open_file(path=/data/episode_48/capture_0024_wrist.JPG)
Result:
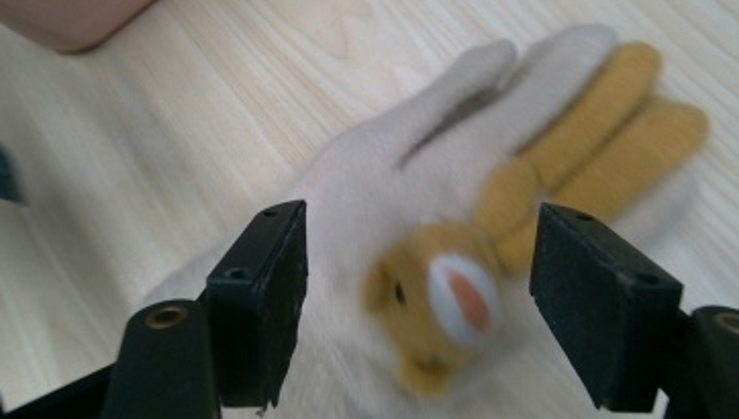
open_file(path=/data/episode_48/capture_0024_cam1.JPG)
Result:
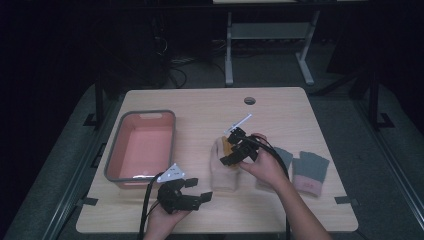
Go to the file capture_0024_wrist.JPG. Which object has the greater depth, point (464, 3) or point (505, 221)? point (464, 3)
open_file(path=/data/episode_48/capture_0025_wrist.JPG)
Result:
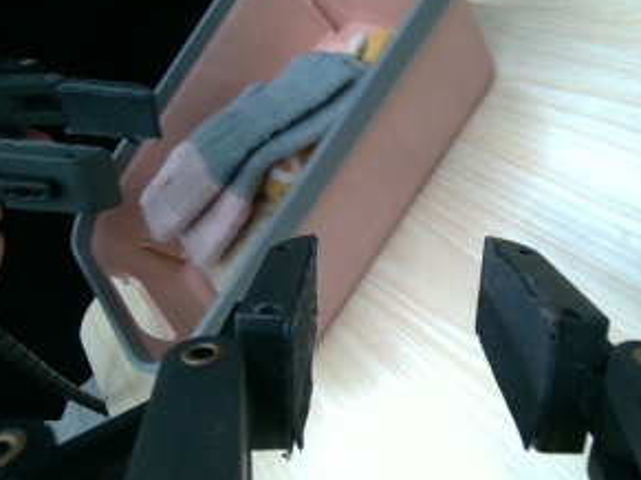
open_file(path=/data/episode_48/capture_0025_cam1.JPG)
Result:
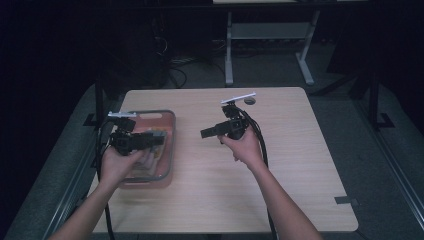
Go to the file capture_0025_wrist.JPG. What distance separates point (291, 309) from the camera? 3.0in
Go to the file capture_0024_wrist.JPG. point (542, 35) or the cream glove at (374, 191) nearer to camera the cream glove at (374, 191)
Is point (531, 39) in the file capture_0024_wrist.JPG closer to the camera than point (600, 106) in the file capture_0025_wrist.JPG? yes
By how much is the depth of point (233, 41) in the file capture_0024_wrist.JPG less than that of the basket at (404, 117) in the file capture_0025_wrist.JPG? 1.5in
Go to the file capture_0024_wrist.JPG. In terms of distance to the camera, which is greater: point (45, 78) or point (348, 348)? point (45, 78)
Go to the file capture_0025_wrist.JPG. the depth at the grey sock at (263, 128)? 10.6in
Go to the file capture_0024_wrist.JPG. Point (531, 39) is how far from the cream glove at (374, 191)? 4.0in
